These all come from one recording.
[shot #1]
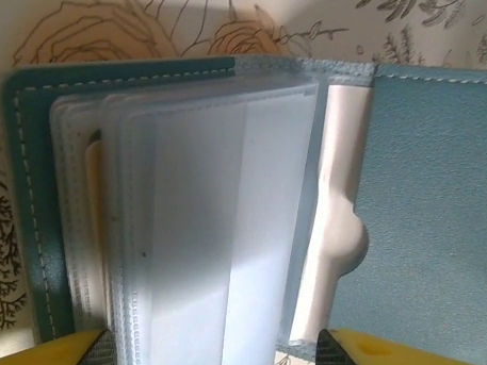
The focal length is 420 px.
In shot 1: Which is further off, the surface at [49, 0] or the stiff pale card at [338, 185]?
That would be the stiff pale card at [338, 185].
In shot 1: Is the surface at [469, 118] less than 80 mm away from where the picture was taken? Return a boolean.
False
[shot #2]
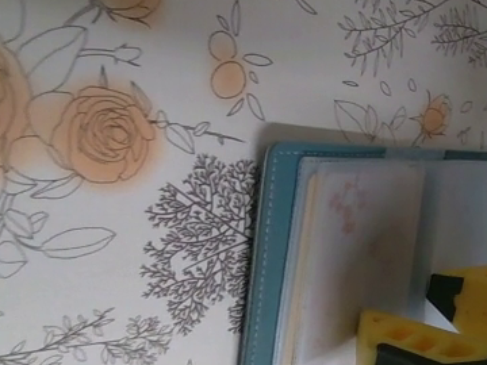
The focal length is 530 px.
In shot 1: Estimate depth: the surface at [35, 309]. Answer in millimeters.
Close to 83 mm.
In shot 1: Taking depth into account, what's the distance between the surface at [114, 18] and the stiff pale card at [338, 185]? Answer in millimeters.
Around 71 mm.
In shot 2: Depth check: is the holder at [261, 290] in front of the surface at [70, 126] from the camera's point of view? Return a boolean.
False
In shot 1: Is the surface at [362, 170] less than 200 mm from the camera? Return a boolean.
True
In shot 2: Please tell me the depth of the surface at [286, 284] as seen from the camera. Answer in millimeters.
The camera is 181 mm from the surface at [286, 284].
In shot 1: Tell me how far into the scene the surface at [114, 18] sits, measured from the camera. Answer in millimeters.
Approximately 87 mm.
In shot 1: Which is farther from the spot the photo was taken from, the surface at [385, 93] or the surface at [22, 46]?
I'd go with the surface at [385, 93].
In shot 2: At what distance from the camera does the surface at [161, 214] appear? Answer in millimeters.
160 mm.
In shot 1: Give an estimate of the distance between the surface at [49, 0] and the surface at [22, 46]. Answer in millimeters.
Best guess: 10 mm.
